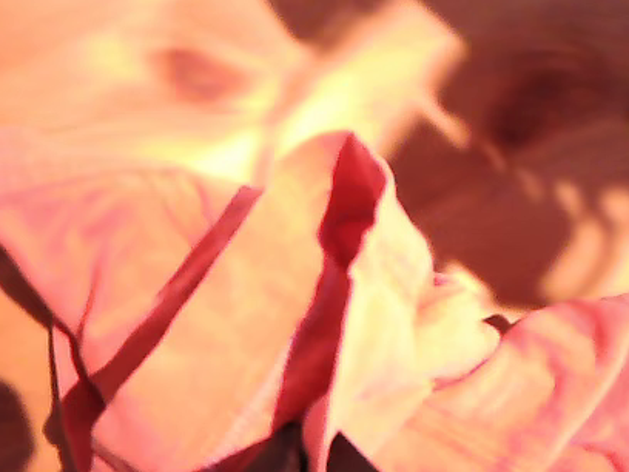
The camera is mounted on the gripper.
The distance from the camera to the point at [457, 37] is 0.24 m.
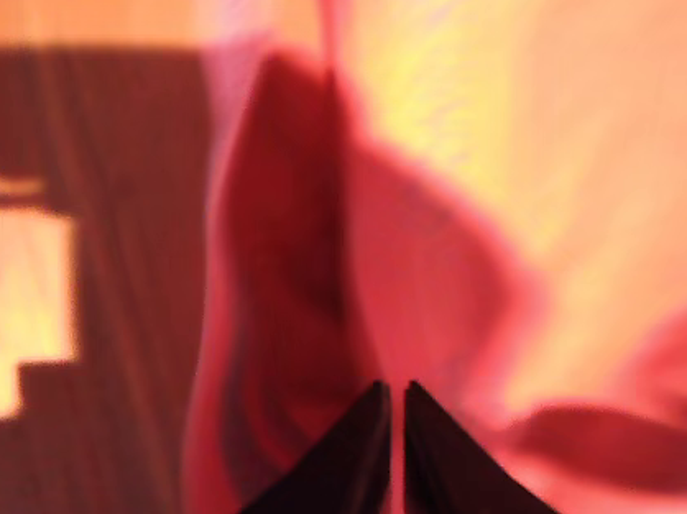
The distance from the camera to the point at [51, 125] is 0.18 m.
